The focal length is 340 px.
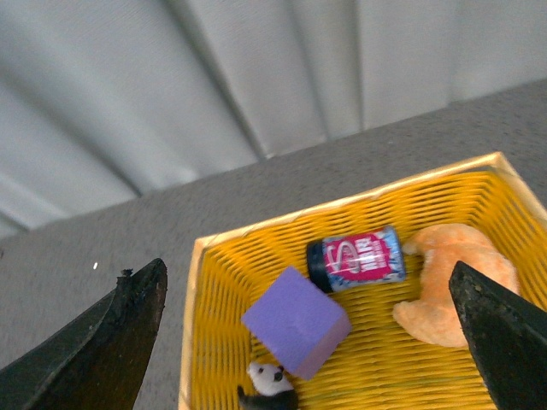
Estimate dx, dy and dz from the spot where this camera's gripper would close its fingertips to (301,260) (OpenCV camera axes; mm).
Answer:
(17, 30, 232)

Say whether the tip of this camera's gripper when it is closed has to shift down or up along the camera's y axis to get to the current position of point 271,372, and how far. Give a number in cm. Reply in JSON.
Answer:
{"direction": "down", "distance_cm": 11.0}

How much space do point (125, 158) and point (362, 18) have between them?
1.048 ft

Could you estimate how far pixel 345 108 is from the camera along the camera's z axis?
0.389 meters

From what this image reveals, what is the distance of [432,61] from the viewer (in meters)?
0.339

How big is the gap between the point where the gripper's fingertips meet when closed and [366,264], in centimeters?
18.6

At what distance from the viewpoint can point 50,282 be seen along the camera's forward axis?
0.451 meters

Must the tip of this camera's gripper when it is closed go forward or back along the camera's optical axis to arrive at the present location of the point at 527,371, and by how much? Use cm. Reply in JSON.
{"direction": "back", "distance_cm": 2.9}

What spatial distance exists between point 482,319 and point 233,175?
1.245ft

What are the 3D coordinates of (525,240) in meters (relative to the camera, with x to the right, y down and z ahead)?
(0.186, 0.022, 0.249)

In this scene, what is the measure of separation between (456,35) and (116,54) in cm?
32.2

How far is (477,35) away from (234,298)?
0.351 meters

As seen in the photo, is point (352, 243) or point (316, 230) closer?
point (352, 243)

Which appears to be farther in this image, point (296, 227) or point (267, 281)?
point (267, 281)

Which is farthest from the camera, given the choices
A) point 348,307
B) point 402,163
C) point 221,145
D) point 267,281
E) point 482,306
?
point 221,145

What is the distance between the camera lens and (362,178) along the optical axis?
37.8 centimetres

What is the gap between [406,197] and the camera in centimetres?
29.4

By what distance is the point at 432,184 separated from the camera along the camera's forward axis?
0.287 m

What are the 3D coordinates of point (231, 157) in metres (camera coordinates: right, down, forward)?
(-0.053, -0.066, 0.430)

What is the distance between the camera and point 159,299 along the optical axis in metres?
0.093

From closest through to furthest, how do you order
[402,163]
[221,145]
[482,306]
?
[482,306]
[402,163]
[221,145]

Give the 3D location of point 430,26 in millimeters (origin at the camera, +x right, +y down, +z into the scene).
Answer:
(142, -166, 304)

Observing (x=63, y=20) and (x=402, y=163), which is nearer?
(x=63, y=20)

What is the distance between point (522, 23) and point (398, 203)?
21.8 centimetres

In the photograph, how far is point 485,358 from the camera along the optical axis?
0.279 ft

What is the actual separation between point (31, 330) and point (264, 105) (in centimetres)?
39.5

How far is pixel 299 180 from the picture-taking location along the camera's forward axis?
40.4cm
